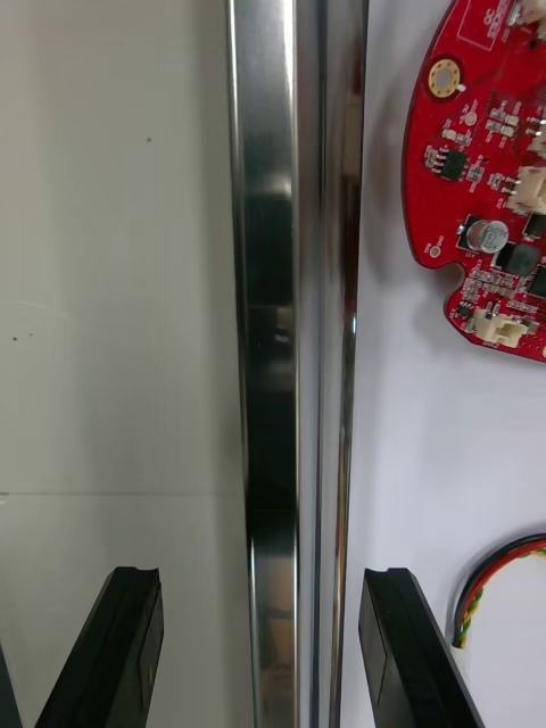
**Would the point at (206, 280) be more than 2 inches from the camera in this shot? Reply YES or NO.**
YES

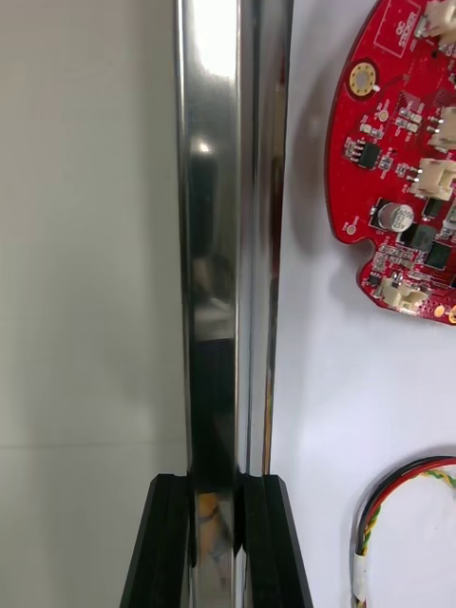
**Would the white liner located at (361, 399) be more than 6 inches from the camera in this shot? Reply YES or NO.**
NO

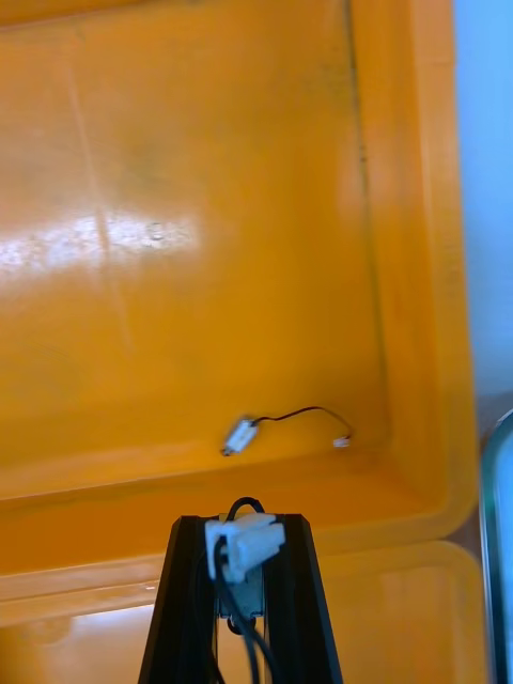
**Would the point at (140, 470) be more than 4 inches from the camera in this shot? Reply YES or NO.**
YES

